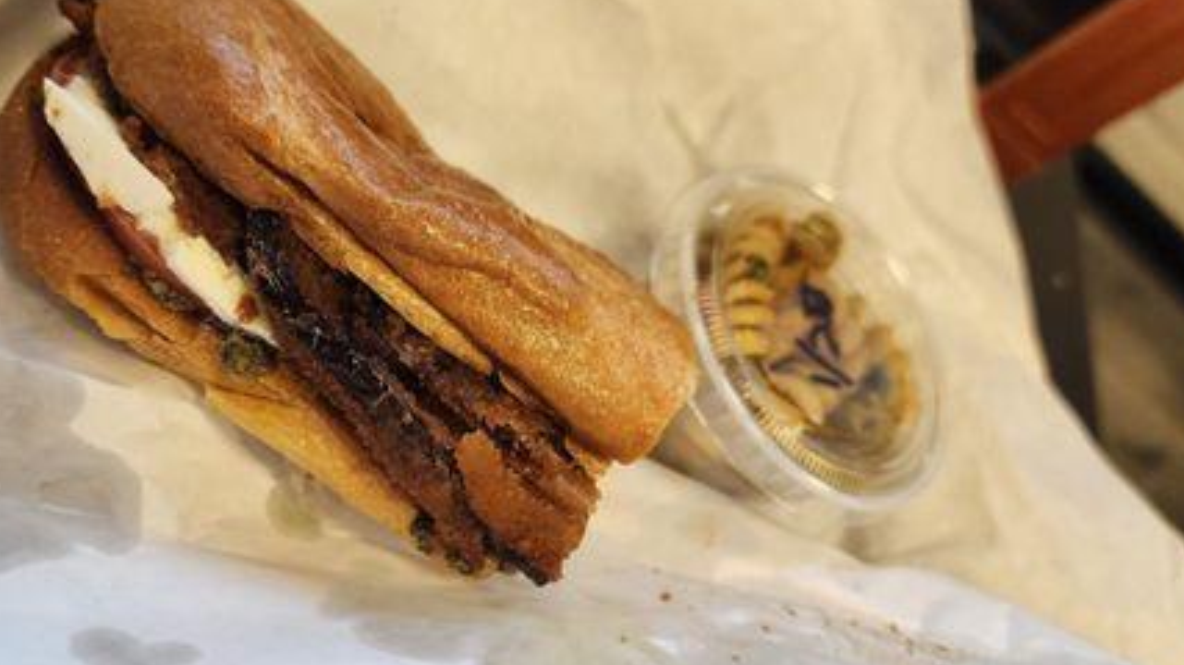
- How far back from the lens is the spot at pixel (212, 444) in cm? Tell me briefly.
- About 41.8 cm from the camera.
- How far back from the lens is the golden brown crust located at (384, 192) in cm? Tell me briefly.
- About 38.7 cm from the camera.
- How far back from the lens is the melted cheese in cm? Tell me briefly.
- About 39.2 cm from the camera.
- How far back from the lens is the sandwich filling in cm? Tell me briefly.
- About 40.0 cm from the camera.
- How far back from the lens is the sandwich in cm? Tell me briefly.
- About 39.6 cm from the camera.
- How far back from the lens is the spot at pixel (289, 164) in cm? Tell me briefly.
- About 38.5 cm from the camera.
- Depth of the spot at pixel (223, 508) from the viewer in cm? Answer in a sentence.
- That's 41.3 cm.
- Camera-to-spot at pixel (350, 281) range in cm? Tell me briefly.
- Estimated at 39.9 cm.
